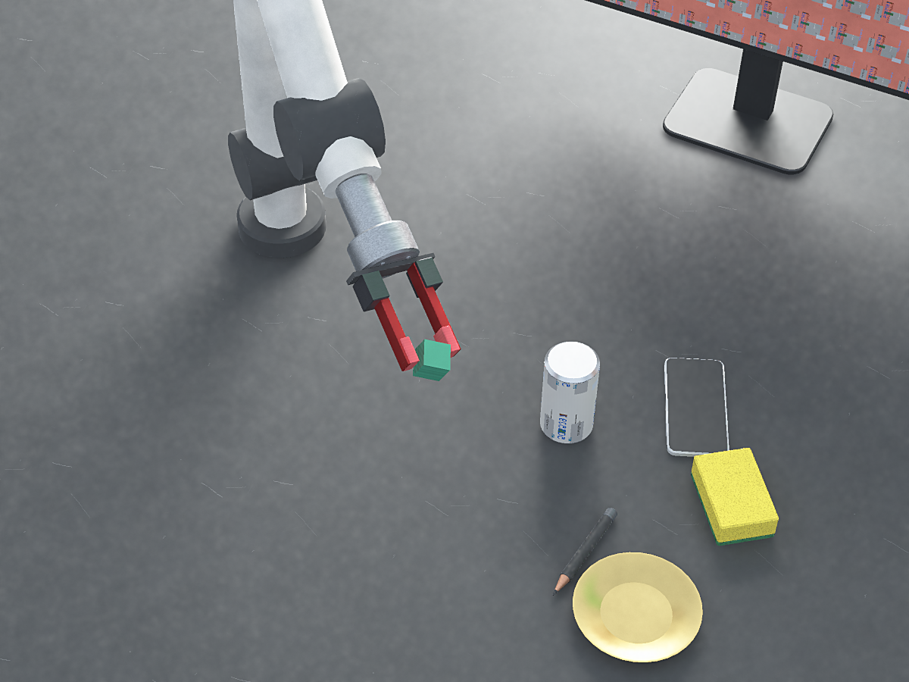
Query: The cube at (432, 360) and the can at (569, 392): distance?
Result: around 24 centimeters
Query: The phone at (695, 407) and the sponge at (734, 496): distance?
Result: around 16 centimeters
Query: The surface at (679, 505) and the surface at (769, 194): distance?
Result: around 58 centimeters
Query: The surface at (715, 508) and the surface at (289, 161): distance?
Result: around 64 centimeters
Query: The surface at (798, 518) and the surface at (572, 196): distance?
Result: around 61 centimeters
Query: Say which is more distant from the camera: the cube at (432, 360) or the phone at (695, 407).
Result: the phone
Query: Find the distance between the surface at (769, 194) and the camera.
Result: around 232 centimeters
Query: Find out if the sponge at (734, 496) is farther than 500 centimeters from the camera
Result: no
